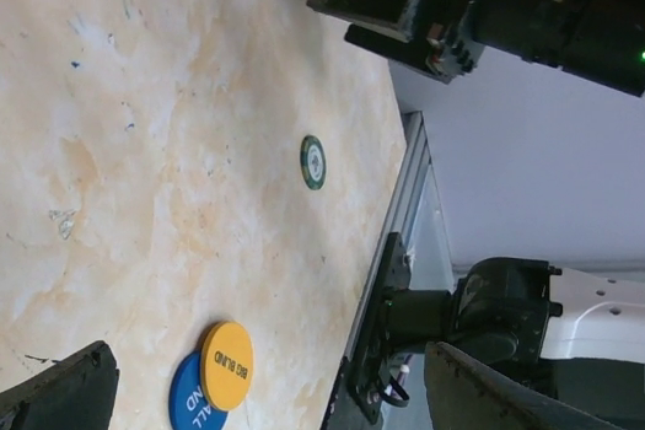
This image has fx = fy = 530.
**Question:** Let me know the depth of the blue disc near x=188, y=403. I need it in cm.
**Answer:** 25.9

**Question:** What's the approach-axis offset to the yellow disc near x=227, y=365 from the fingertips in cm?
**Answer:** 6.9

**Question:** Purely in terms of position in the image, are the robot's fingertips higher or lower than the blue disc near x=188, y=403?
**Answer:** higher

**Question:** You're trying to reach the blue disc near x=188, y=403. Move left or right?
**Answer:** left

